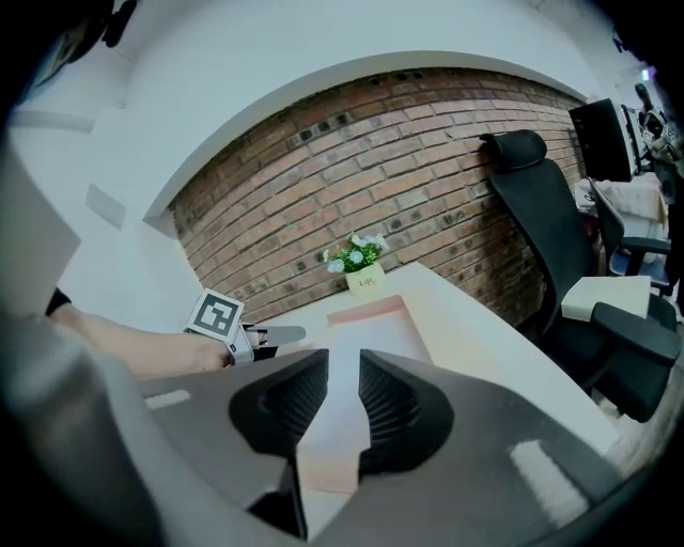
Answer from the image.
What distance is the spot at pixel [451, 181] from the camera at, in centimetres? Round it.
About 47 centimetres.
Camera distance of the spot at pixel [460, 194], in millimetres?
About 480 millimetres.
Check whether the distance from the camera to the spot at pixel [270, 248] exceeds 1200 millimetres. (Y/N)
N.
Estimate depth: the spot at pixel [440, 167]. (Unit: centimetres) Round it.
About 46 centimetres.
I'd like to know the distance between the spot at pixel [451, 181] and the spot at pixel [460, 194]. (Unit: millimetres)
About 59 millimetres.
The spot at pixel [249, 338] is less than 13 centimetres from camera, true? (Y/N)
N.
